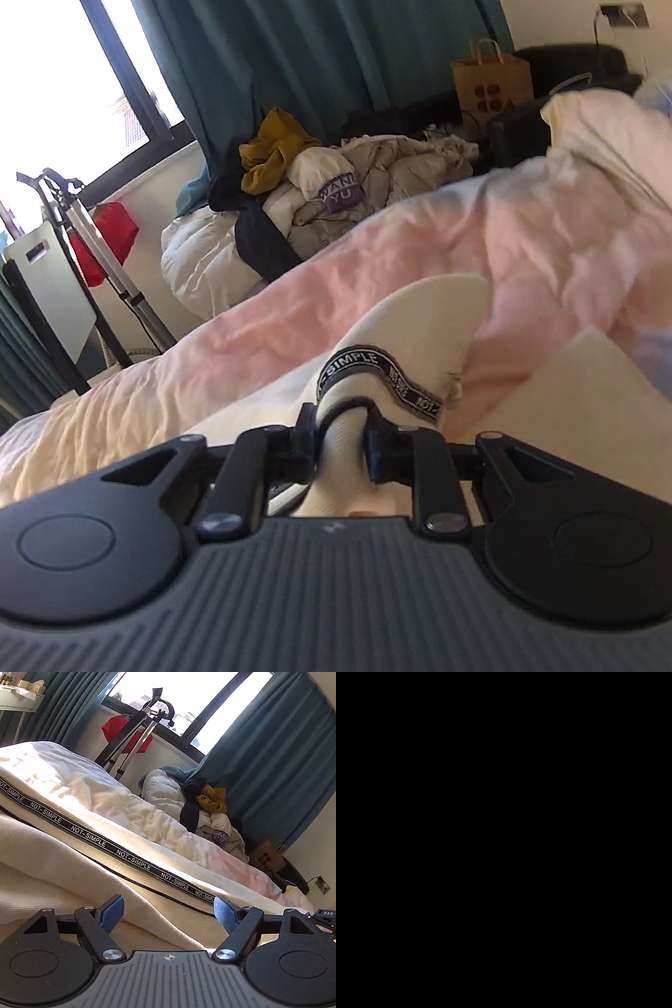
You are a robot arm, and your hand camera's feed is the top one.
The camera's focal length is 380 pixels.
> How far would I have to move to get from pixel (x=656, y=418) to the brown paper bag at (x=490, y=77) in a straight line? Answer in cm. Roughly is fine. Use a full sentence.
Measured in 3D, the distance from pixel (x=656, y=418) to the brown paper bag at (x=490, y=77) is 129 centimeters.
> Tell me how far into the scene the brown paper bag at (x=490, y=77) sits, measured from the camera. Answer in cm. Roughly is fine. Use a full sentence.
From the viewpoint of this photo, the brown paper bag at (x=490, y=77) is 102 centimeters away.
> What's the camera depth reading for pixel (x=262, y=187)? Answer in cm. Roughly is fine. Use a full sentence.
Seen from the camera, pixel (x=262, y=187) lies at a depth of 96 centimeters.
